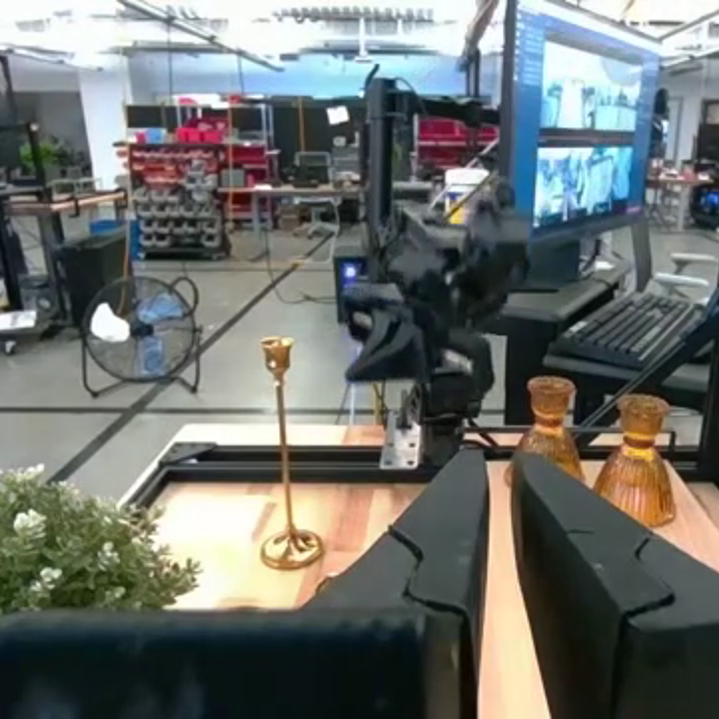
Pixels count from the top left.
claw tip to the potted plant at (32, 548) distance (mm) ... 344
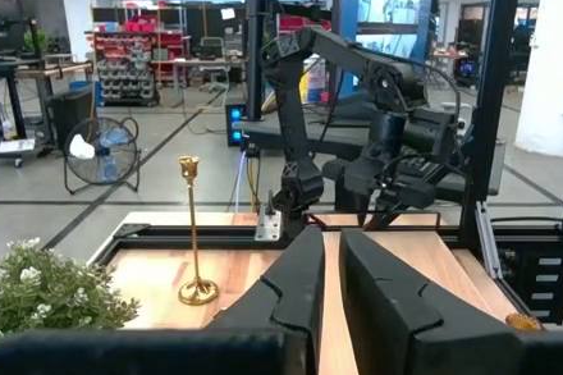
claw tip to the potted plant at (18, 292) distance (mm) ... 345
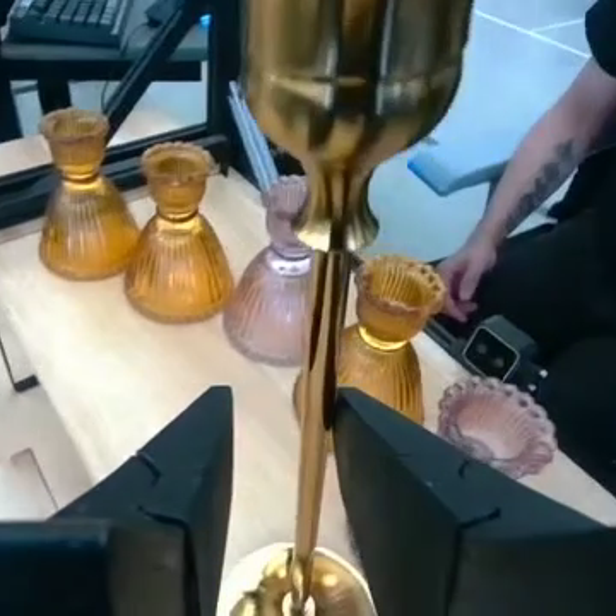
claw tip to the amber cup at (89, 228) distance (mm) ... 266
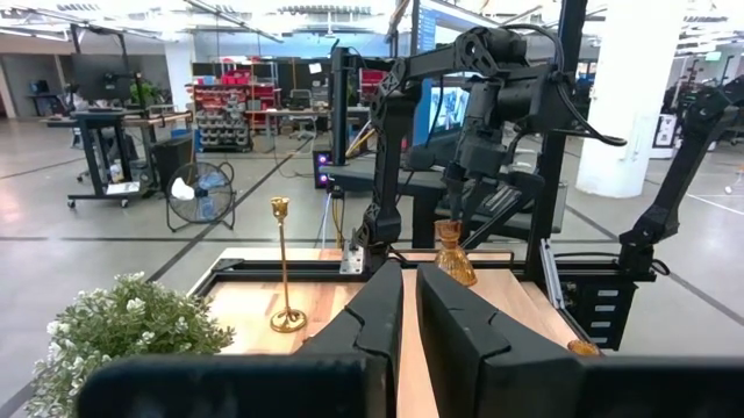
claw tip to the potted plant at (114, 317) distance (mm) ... 307
